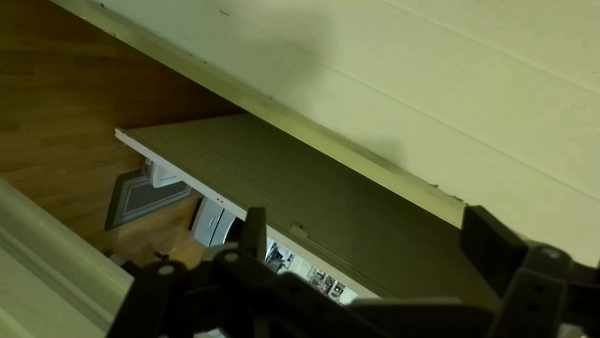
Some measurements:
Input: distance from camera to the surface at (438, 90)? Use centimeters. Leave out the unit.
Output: 28.1
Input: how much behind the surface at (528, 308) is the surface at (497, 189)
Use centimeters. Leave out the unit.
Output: 17.8
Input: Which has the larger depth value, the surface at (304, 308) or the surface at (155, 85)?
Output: surface at (155, 85)
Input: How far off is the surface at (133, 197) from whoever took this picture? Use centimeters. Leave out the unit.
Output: 232.6
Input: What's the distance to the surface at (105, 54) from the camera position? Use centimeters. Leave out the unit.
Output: 179.9
